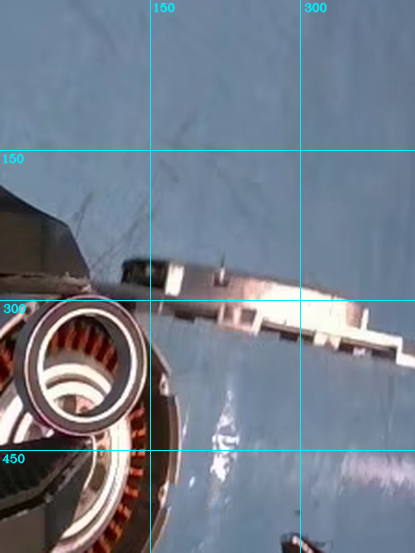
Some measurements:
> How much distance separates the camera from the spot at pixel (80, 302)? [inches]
4.2
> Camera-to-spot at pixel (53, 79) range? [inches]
9.1
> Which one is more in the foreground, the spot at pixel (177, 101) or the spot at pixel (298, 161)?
spot at pixel (177, 101)
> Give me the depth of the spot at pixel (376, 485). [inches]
18.9
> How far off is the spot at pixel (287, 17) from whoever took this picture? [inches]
14.3
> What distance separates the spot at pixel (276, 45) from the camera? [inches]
14.0
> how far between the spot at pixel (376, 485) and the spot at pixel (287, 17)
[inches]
11.5
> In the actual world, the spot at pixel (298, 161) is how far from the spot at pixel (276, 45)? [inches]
2.2
